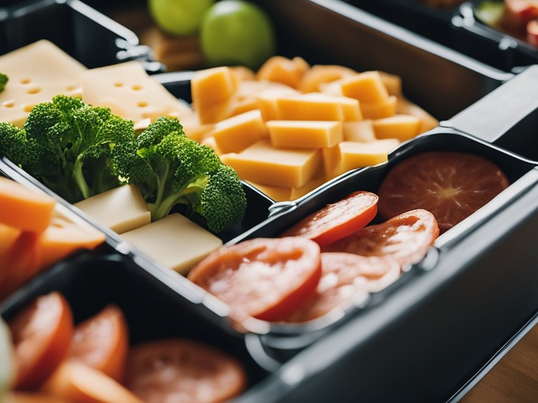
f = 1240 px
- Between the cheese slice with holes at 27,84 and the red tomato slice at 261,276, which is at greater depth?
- the cheese slice with holes
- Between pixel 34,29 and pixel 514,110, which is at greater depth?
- pixel 34,29
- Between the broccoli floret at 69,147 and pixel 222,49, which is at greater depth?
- pixel 222,49
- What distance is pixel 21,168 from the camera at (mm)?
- 470 millimetres
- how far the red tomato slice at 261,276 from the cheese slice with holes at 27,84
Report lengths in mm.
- 167 millimetres
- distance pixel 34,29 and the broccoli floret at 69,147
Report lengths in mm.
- 118 millimetres
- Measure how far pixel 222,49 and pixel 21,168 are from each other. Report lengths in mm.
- 158 millimetres
